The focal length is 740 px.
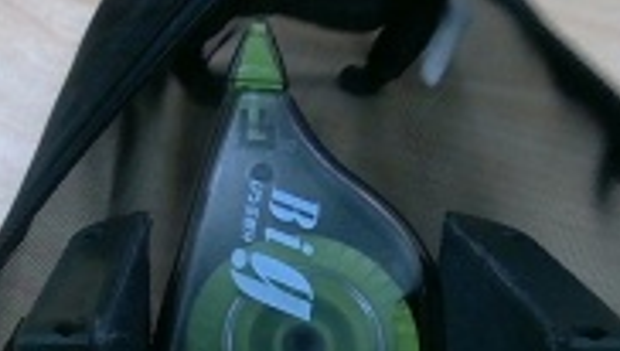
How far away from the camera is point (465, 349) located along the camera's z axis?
0.09m

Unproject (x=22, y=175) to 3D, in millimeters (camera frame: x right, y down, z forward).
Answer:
(-74, 0, 184)

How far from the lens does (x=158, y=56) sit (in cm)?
12.0

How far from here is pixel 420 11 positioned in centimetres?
17.4

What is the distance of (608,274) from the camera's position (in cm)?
18.7

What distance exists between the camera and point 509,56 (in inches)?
8.53

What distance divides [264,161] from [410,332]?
3.1 cm

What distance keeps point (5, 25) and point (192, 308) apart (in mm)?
147

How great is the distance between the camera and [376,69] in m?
0.20

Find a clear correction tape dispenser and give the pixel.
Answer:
(267, 195)

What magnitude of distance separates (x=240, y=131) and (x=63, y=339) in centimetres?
4.9

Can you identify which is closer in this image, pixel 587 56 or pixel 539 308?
pixel 539 308

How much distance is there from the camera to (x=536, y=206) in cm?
19.4

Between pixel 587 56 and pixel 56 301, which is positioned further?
pixel 587 56

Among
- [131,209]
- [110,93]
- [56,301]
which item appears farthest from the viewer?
[131,209]

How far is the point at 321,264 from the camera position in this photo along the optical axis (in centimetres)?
9.7

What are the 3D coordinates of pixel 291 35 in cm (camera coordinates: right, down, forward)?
(-0.6, -3.9, 21.3)

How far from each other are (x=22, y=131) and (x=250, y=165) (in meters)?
0.11

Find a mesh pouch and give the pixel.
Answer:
(526, 158)
